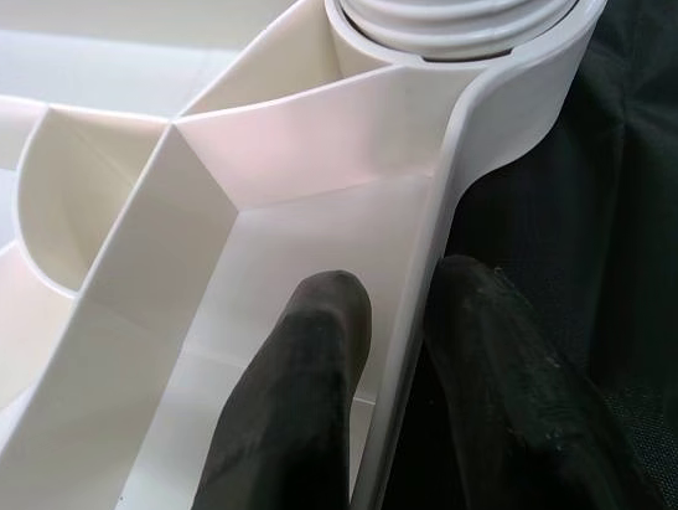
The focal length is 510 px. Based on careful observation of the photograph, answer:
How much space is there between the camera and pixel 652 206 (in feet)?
0.394

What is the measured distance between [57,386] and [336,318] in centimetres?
6.7

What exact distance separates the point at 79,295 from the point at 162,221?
0.028 meters

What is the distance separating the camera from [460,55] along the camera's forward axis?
9.6cm

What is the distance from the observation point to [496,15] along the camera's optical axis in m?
0.090

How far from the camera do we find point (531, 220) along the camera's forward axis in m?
0.123

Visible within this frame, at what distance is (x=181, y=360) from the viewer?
0.136 m

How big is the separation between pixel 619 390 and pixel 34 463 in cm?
11.8

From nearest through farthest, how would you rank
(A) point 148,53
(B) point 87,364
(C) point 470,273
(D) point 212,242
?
(C) point 470,273 → (B) point 87,364 → (D) point 212,242 → (A) point 148,53

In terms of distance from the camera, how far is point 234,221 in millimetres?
152

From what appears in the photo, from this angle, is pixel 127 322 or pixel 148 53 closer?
pixel 127 322

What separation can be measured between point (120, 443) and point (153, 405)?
0.038 ft

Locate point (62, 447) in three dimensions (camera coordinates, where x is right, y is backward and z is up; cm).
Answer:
(-5.7, -10.5, -4.0)

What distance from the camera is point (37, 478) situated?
0.100 meters

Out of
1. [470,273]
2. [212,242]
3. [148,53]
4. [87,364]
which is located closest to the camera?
[470,273]

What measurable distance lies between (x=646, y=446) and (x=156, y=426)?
0.366 ft

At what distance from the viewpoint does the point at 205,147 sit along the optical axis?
13.0cm

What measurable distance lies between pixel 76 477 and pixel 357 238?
0.278 ft

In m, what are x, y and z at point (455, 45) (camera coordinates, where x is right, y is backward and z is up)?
(0.022, -0.095, 0.040)

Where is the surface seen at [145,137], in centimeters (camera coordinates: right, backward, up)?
(-5.2, -13.5, 3.2)

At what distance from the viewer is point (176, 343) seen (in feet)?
0.443

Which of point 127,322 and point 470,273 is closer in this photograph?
point 470,273
